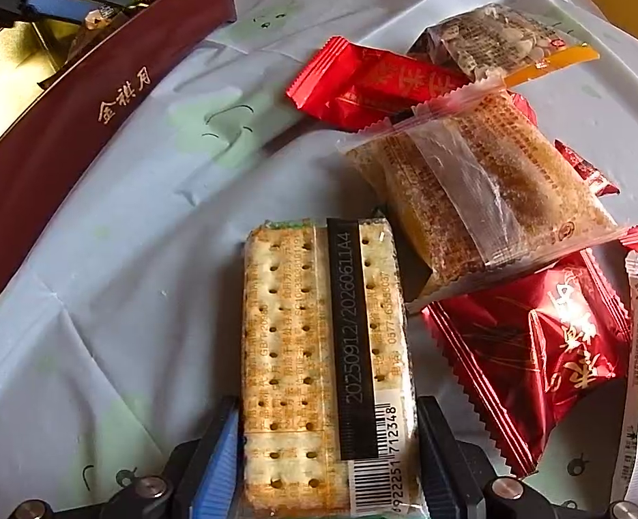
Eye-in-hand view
The spot at (243, 219) has a depth from the camera of 16 cm.
Relative to the camera, the spot at (1, 513) sits at a depth of 10 cm.
Measured from the camera, the spot at (222, 15) is 26 cm away.
The photo places the spot at (391, 430) at a depth of 10 cm.
In this image, the depth of the spot at (139, 483) is roughly 7 cm.
The estimated distance from the spot at (57, 169) to the spot at (306, 493) is 18 cm.
